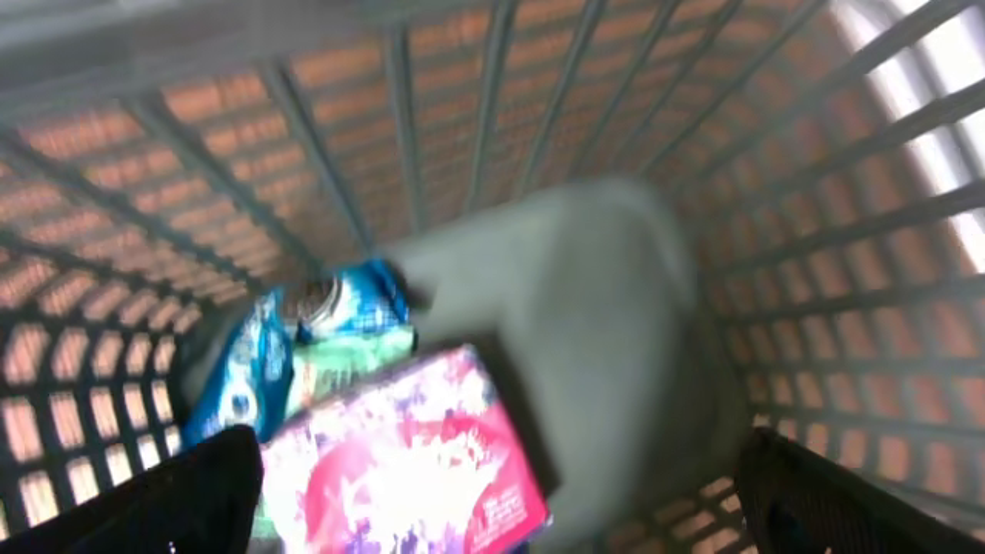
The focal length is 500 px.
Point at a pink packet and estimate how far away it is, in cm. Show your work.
Position in the image: (410, 471)
Edges: (275, 530), (514, 433)
Size in pixels = √((514 − 275)² + (530 − 433)²) = 258 px
True size ≈ 13.2 cm
Depth = focal length × true size / size in pixels = 500 × 13.2 / 258 = 25.6 cm
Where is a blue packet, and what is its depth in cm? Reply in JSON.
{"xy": [263, 367], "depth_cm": 29.4}
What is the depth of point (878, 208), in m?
0.233
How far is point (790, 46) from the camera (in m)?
0.231
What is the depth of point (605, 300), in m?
0.368
